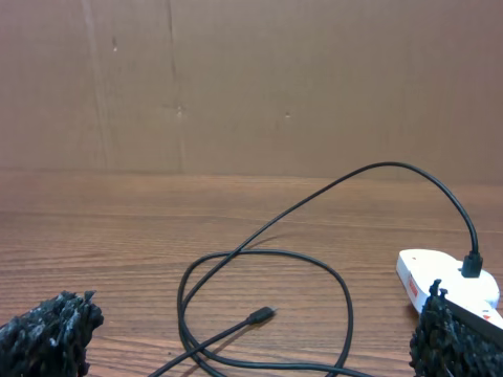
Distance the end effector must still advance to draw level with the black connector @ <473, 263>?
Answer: 16.5 cm.
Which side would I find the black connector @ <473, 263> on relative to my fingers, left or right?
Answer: Right.
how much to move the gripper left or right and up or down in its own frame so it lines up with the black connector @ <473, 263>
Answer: Right: 18.4 cm, down: 10.8 cm.
